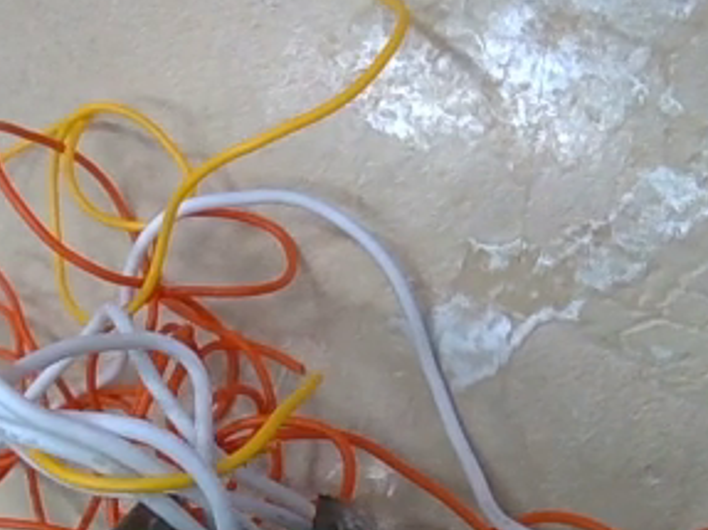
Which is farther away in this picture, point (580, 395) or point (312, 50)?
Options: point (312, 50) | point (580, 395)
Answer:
point (312, 50)
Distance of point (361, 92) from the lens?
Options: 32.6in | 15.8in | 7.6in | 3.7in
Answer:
7.6in
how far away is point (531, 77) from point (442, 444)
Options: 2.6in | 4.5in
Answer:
2.6in
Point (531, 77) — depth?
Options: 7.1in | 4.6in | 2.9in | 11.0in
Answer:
7.1in
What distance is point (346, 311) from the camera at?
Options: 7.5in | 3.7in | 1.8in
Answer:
7.5in
